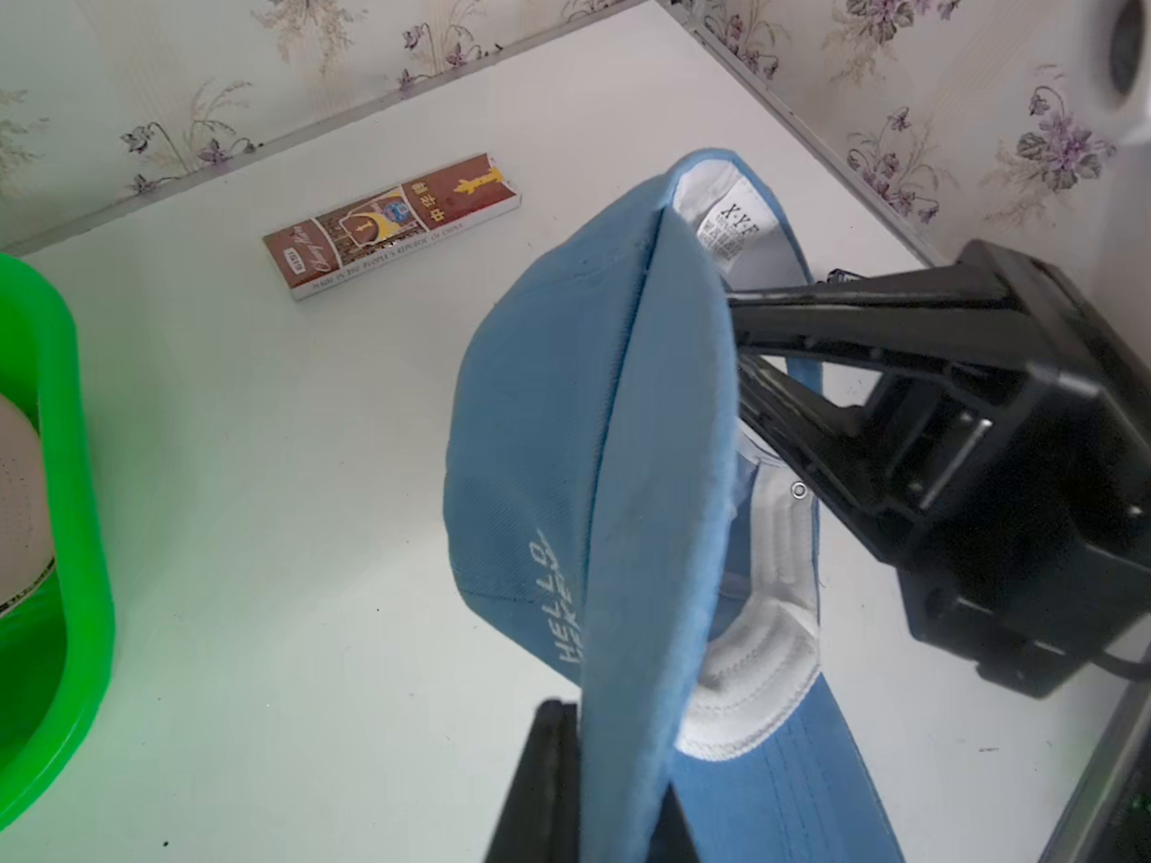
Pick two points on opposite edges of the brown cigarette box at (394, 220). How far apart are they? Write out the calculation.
Actual size ≈ 18.3 cm
Edges: (279, 268), (503, 176)
Apparent size = √((503 - 279)² + (268 - 176)²) = 242 px
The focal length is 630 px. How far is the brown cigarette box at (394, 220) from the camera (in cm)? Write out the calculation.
Depth = focal length · actual size / apparent size = 630 · 18.3 / 242 = 47.6 cm
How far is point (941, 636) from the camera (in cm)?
14.7
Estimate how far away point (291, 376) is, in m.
0.427
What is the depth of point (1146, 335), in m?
0.138
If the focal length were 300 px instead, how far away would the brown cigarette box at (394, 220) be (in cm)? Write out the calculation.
Depth = focal length · actual size / apparent size = 300 · 18.3 / 242 = 22.7 cm
